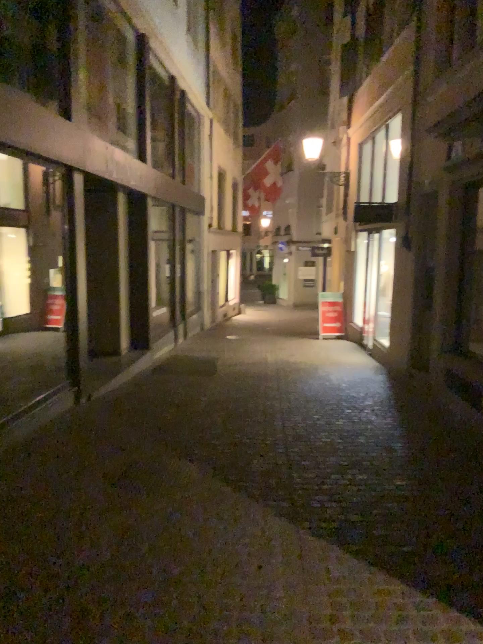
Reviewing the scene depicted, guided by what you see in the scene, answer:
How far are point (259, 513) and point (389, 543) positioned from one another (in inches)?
33.4

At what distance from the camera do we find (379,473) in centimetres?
422

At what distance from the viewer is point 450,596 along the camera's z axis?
2.64 m

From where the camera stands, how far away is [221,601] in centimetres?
257

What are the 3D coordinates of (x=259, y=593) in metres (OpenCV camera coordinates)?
(0.09, 1.37, 2.64)

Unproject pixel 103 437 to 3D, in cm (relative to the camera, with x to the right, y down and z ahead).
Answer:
(-124, 111, 487)

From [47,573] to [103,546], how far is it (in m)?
0.36

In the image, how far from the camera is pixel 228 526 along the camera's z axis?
3346mm

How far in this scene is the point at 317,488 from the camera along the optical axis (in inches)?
156

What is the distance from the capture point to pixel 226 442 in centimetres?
496

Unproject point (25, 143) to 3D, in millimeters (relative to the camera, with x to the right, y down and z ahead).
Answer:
(-1853, -1476, 4633)

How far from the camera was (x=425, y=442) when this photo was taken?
4859mm

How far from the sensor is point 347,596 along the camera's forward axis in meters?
2.63

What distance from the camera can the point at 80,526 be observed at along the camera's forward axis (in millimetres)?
3270

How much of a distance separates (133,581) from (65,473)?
157 centimetres
